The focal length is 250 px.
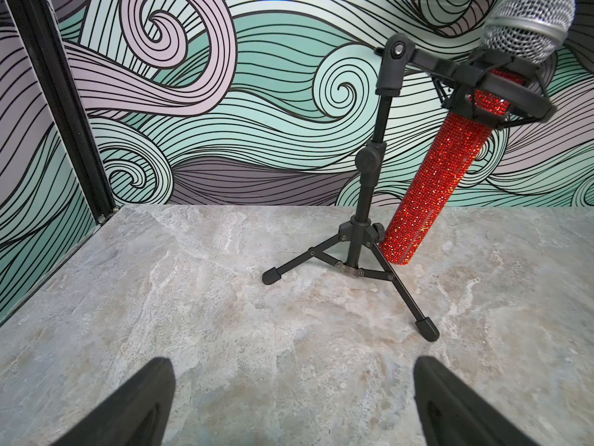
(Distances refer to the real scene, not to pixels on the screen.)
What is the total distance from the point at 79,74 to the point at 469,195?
737 mm

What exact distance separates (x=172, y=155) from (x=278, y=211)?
0.704 feet

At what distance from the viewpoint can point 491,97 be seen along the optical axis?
7.33 inches

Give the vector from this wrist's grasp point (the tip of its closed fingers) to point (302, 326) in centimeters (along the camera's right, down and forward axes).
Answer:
(0.7, 4.8, 16.3)

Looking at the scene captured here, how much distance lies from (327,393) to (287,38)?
43.8 cm

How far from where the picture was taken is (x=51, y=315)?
0.254 metres

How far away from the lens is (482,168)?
52.1 cm

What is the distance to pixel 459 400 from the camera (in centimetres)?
7.1

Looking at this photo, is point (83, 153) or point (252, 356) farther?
point (83, 153)

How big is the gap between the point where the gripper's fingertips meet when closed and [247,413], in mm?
134

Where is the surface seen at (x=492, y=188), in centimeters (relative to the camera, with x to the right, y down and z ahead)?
(41.6, -6.9, 54.0)

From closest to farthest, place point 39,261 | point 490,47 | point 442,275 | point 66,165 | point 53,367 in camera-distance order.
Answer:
point 490,47, point 53,367, point 442,275, point 39,261, point 66,165

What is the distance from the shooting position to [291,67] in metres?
0.404

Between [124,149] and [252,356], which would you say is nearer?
[252,356]

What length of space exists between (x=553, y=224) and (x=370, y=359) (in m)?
0.477

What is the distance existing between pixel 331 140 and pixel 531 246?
36.1cm

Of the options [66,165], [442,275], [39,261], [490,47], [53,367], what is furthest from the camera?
[66,165]

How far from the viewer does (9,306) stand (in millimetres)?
314

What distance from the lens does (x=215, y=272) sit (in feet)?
1.038

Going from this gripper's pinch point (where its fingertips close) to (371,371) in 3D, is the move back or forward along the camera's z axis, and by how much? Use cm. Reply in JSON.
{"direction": "forward", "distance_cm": 12.8}

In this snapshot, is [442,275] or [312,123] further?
[312,123]

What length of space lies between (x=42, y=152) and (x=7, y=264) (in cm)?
15.5

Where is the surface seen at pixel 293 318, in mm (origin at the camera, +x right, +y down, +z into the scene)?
(-4, 95, 264)

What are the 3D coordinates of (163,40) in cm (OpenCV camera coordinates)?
(-19.9, -25.4, 37.2)

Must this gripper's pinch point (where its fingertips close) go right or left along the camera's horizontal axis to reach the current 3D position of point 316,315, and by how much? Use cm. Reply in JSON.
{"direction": "right", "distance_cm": 2.2}

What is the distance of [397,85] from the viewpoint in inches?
8.20

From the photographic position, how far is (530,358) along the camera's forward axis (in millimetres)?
242
